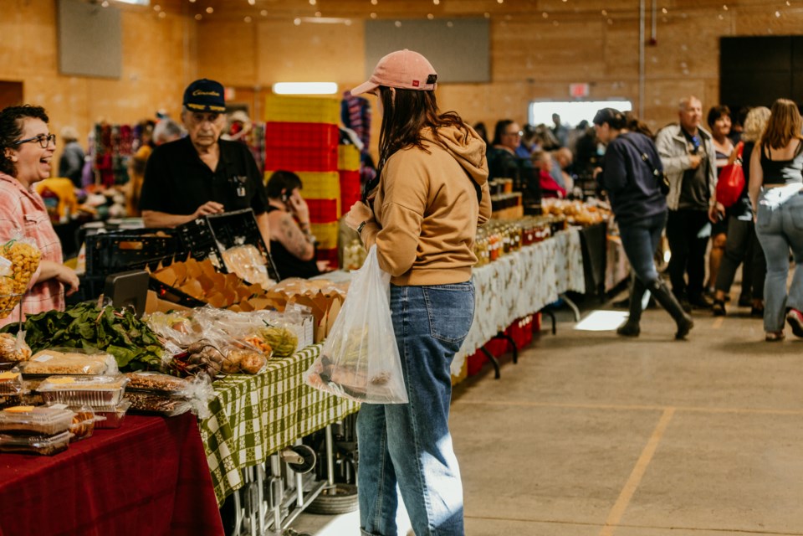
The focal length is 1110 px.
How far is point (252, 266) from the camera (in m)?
4.535
